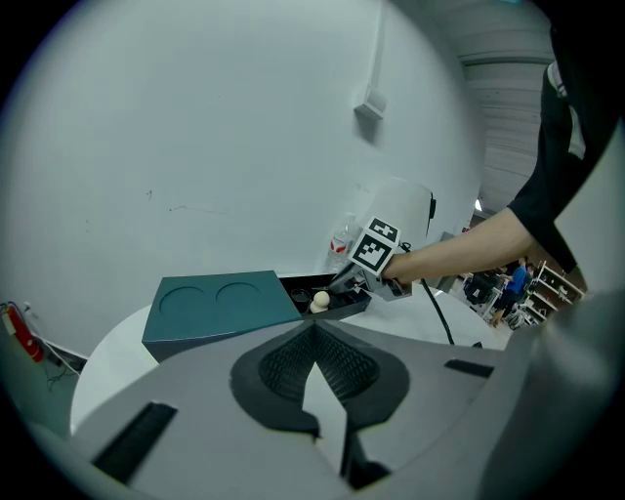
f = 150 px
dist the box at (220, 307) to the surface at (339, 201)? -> around 40.1 cm
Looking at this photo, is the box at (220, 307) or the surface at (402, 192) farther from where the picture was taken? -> the surface at (402, 192)
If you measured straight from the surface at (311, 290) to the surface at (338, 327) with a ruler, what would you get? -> around 32.2 cm
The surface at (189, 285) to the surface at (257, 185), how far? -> around 25.9 cm
